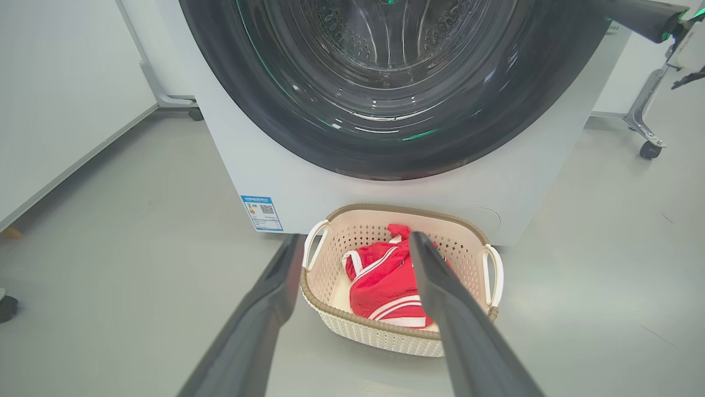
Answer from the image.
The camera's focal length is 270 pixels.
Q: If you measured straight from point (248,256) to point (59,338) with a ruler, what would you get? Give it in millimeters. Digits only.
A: 314
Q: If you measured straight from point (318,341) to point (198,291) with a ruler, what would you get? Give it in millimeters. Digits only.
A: 239
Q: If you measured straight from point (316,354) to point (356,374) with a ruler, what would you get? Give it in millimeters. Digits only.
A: 72
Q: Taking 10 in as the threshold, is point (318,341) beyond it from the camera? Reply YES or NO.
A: YES
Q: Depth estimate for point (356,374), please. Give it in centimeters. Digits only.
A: 43.2
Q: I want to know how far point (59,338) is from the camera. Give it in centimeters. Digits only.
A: 39.4
